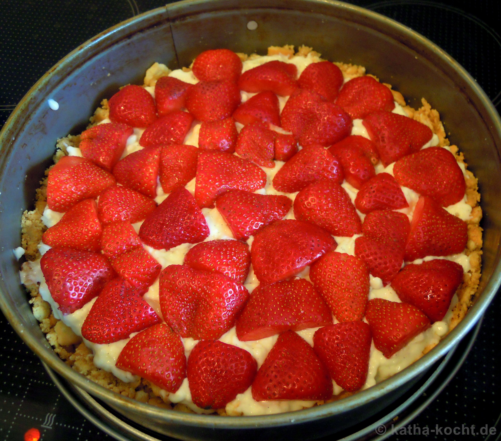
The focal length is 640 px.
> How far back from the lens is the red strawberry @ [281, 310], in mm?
Looks like 327 mm.
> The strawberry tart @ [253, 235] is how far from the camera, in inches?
14.2 in or so.
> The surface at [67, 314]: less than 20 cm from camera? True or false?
False
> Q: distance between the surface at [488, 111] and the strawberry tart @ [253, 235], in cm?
Looks like 14.5 cm.
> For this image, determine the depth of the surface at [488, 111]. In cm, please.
Its depth is about 35.0 cm.
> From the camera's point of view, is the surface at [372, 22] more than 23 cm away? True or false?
True
